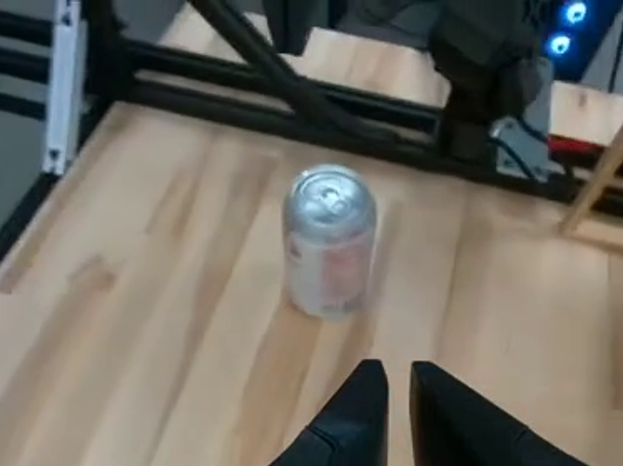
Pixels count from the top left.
Check whether the width of the lone silver can is under 6 in.
(1) Yes
(2) No
1
Guess how far the lone silver can is from the lens.
(1) 22 in
(2) 14 in
2
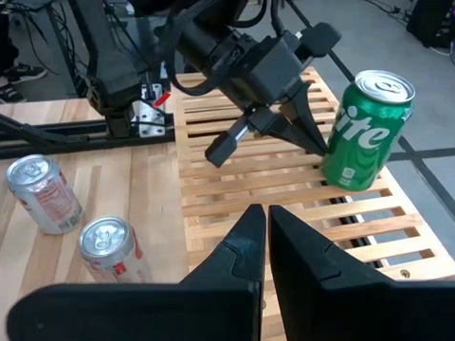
Check whether the width of the can is under 6 in.
(1) Yes
(2) No
1
Guess how far the can is from the lens.
(1) 16 in
(2) 24 in
(3) 11 in
(4) 8 in
3
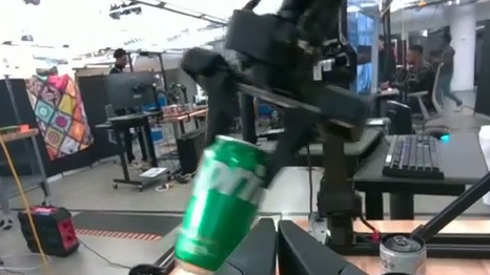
Check whether the width of the green can is under 5.4 in.
(1) Yes
(2) No
1
Guess how far the green can is from the lens.
(1) 4 in
(2) 6 in
(3) 11 in
3
